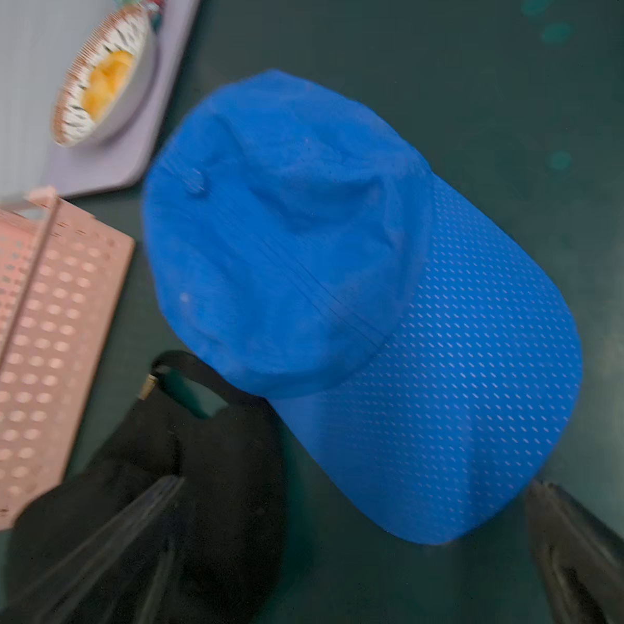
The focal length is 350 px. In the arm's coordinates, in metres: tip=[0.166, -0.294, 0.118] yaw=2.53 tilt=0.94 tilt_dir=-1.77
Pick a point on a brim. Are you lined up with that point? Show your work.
Brim: at (432, 434)
Going straight down, the gripper lands at: (445, 474)
Offset right in the image ≈ -0.003 m
Offset up in the image ≈ 0.016 m
Image right, in the arm's axes = (cos(yaw), sin(yaw)) = (cos(2.53), sin(2.53)) = (-0.819, 0.574)
Image up, in the arm's axes = (-sin(yaw), cos(yaw)) = (-0.574, -0.819)
Move = offset right × image right + offset up × image up = -0.003 × (-0.819, 0.574) + 0.016 × (-0.574, -0.819) = (-0.007, -0.015) m
Goal = tip + move = (0.166, -0.294) + (-0.007, -0.015) = (0.159, -0.309) m
Length of the move = √((-0.007)² + (-0.015)²) = 0.017 m
Lined up (within 0.02 m)? 0.017 < 0.02, so yes
